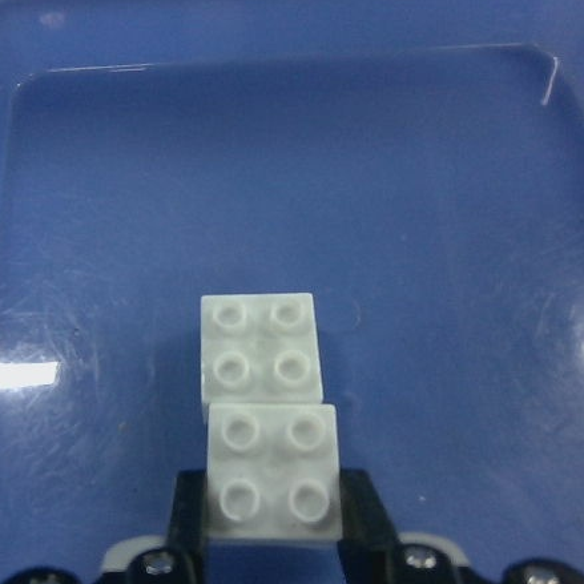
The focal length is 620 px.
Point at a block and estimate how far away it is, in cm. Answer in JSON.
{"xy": [272, 468], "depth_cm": 14.6}
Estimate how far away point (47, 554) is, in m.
0.161
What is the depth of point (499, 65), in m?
0.246
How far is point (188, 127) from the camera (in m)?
0.232
